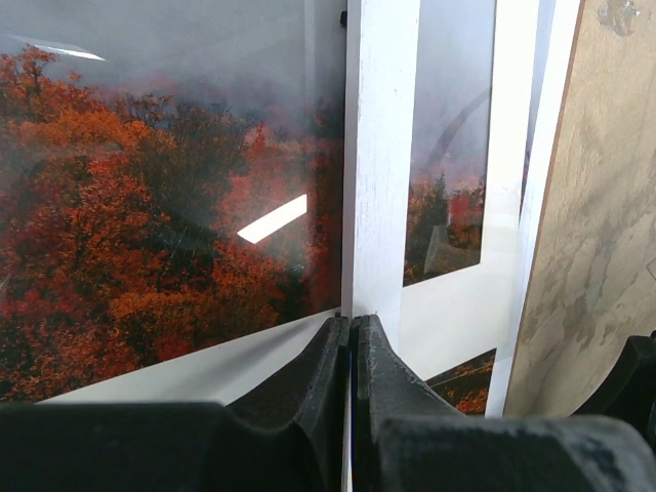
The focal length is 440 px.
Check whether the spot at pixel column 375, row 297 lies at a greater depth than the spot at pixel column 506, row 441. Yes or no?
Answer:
Yes
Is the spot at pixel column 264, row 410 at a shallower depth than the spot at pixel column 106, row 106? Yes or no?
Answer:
Yes
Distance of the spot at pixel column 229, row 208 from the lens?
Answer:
135 mm
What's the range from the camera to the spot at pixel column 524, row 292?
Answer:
221 mm
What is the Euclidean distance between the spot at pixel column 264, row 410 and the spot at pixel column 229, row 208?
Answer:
74 mm
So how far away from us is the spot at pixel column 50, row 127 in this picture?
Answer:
110 mm
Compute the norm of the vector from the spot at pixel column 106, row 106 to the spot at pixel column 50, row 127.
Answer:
13 mm
